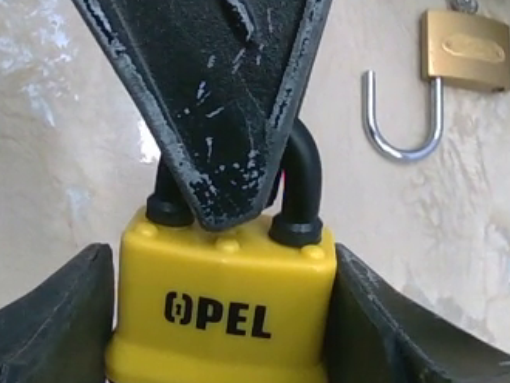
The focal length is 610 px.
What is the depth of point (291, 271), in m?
0.122
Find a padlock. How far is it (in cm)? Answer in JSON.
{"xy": [220, 325], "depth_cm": 12.6}
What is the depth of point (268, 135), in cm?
11.2
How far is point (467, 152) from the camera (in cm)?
41.7
